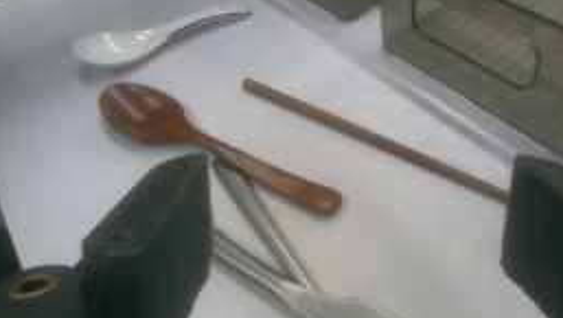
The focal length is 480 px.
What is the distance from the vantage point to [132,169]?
30.0 cm

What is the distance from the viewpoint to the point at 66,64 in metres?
0.385

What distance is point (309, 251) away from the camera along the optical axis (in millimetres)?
242

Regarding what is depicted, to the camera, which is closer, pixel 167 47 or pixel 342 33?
pixel 342 33

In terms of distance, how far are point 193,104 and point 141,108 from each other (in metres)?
0.038

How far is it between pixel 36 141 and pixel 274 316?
215 mm

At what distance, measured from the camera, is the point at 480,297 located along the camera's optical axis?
21.0cm

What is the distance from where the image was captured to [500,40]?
30.9 cm

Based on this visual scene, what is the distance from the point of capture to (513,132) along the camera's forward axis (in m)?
0.263

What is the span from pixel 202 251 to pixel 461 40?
0.915 ft

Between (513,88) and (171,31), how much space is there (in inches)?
10.01

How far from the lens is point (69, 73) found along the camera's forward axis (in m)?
0.376

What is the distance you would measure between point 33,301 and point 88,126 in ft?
0.956

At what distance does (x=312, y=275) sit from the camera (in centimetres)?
23.3

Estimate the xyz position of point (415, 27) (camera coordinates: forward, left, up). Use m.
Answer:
(0.286, -0.082, 0.081)

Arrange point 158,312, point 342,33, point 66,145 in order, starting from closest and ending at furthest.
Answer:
point 158,312, point 66,145, point 342,33

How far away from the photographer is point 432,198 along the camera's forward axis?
0.247m

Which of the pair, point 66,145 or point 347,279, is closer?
point 347,279

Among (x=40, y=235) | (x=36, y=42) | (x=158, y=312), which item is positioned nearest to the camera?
(x=158, y=312)

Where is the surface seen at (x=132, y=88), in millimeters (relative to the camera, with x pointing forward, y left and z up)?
(317, 96, 46)

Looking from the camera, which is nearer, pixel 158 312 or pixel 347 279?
pixel 158 312

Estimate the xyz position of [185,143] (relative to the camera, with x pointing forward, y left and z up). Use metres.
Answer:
(0.306, 0.060, 0.010)

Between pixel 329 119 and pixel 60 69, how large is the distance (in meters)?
0.226
